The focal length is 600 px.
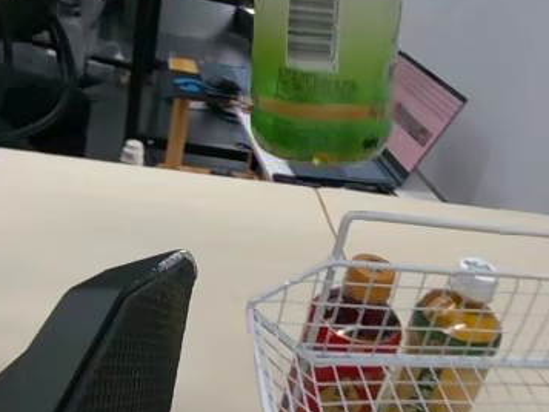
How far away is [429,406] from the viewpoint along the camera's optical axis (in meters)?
0.40

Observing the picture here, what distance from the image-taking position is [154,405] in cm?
8.4

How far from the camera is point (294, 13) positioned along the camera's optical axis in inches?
8.02

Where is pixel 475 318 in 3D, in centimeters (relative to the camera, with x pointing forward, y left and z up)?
(39.1, -13.5, -7.6)

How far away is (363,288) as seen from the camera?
0.37 metres

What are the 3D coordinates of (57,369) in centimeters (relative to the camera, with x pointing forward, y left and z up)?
(6.6, 2.3, -1.7)

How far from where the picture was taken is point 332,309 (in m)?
0.37

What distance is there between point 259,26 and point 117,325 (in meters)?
0.16

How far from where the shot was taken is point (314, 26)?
0.20m

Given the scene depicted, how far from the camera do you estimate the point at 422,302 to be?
1.308ft

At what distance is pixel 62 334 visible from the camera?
7.1cm

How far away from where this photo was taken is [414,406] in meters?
0.40

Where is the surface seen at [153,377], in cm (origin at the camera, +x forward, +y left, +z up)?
(8.3, 1.6, -2.3)
